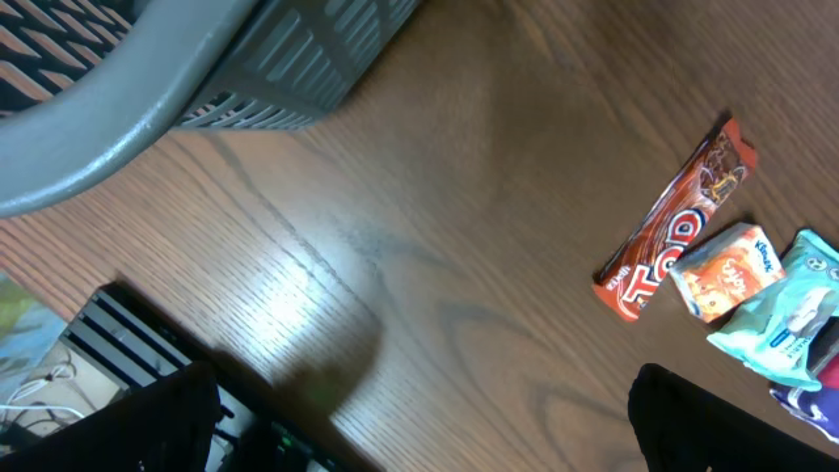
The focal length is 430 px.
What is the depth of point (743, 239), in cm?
33.5
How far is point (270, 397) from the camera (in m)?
0.388
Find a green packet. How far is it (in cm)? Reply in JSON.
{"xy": [767, 334], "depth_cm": 33.7}
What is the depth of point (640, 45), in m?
0.346
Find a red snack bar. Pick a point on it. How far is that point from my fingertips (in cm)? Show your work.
Where the fingertips would meet: at (418, 387), depth ≈ 9.5 cm
Red snack bar: at (721, 164), depth ≈ 33.4 cm
Ahead = object depth - fingertip depth = 33.4 - 9.5 = 23.9 cm
Right of the fingertips ≈ 23.7 cm
Down from the fingertips ≈ -9.1 cm
Straight-line distance = sqrt(ahead^2 + right^2 + down^2) = sqrt(23.9^2 + 23.7^2 + (-9.1)^2) = 34.9 cm
